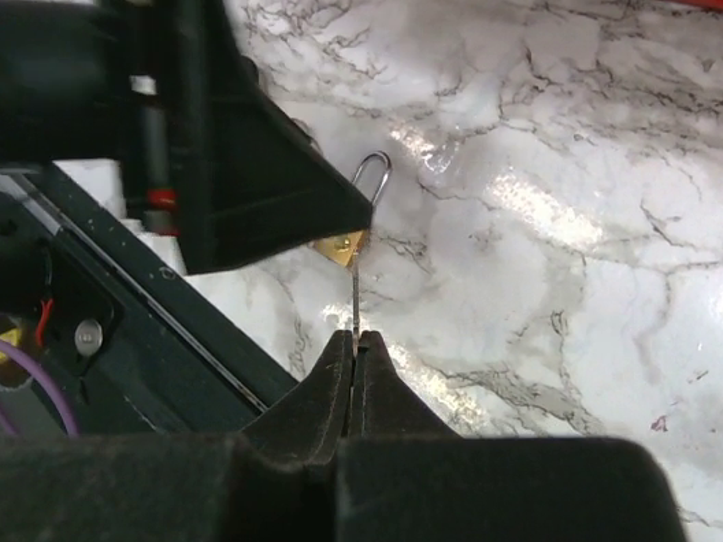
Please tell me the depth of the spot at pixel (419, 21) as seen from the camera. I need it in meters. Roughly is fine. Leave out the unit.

0.34

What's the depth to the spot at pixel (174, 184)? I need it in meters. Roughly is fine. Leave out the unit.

0.18

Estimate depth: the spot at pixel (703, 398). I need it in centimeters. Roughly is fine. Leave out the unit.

25

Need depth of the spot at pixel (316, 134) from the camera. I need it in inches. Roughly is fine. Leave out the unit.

14

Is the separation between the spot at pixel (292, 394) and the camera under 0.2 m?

yes

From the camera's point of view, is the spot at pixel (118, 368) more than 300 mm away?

yes

